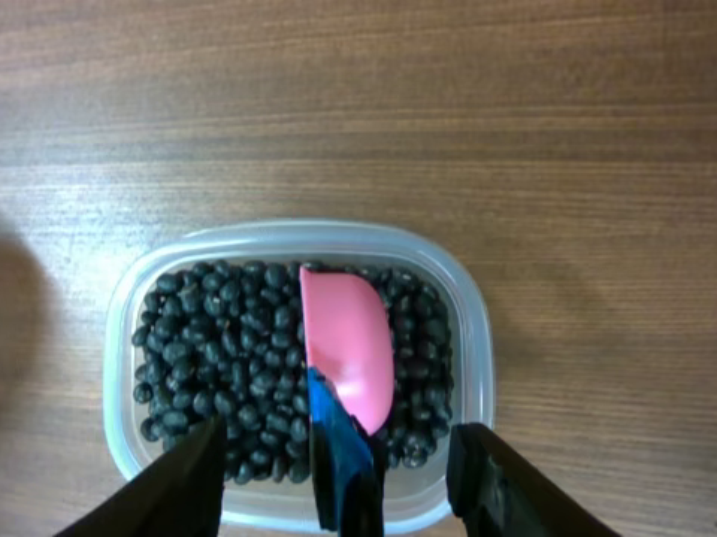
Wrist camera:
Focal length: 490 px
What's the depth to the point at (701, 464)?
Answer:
228 mm
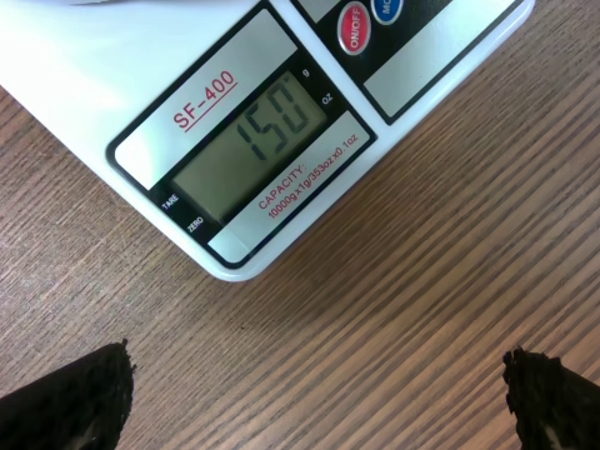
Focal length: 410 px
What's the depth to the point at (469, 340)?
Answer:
171 mm
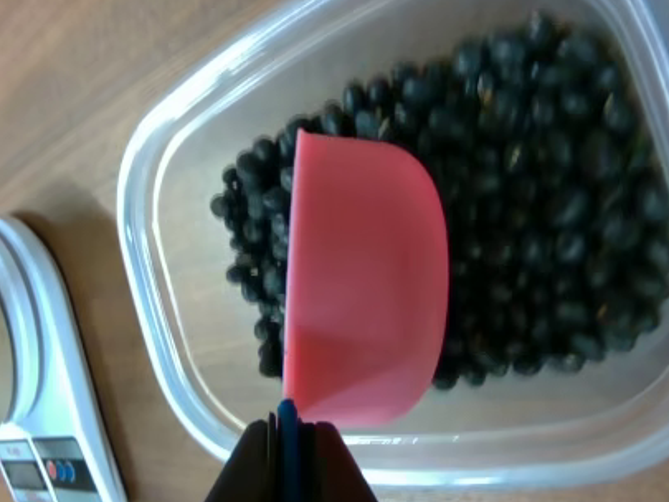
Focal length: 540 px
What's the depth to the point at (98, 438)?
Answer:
322 mm
